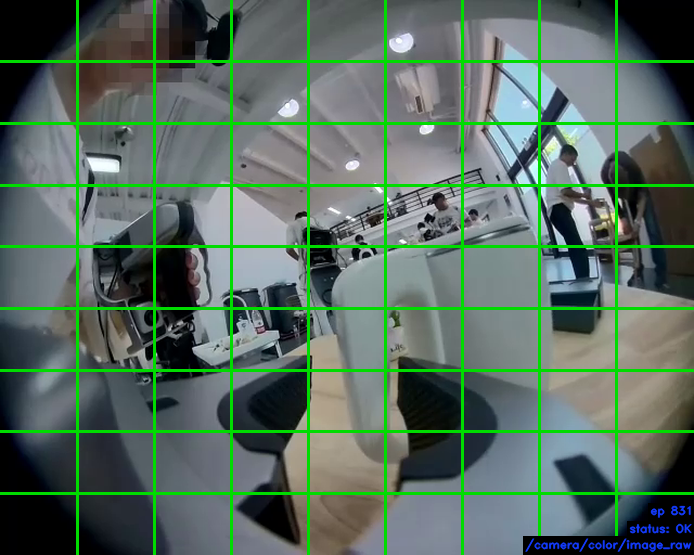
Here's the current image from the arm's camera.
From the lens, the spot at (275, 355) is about one hundred nine centimetres away.
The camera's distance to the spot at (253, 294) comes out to two hundred forty-nine centimetres.
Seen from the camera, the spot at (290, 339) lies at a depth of two hundred seventy-nine centimetres.
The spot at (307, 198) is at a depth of seven hundred twenty-eight centimetres.
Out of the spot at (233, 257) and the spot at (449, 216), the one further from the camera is the spot at (233, 257).
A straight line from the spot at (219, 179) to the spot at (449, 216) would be three hundred eight centimetres long.
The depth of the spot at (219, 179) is one hundred fifty-seven centimetres.
